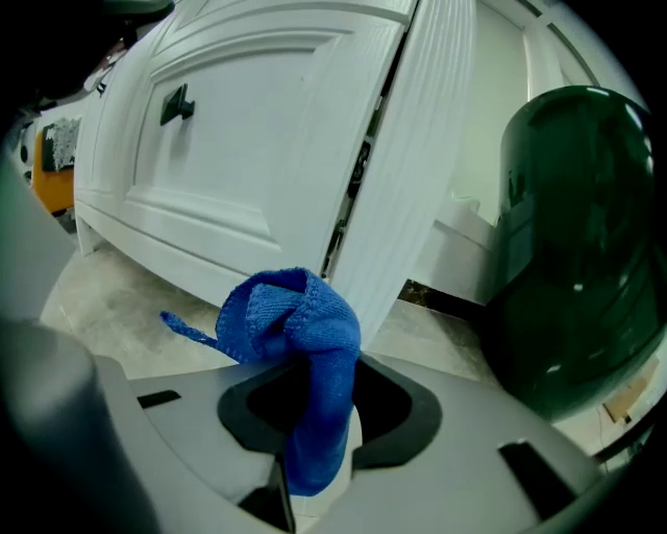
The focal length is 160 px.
sensor-to-point at (466,245) distance = 52.7 centimeters
camera depth of the point at (381,196) = 8.3 centimeters
the point at (408,258) distance from viewpoint = 9.6 centimeters
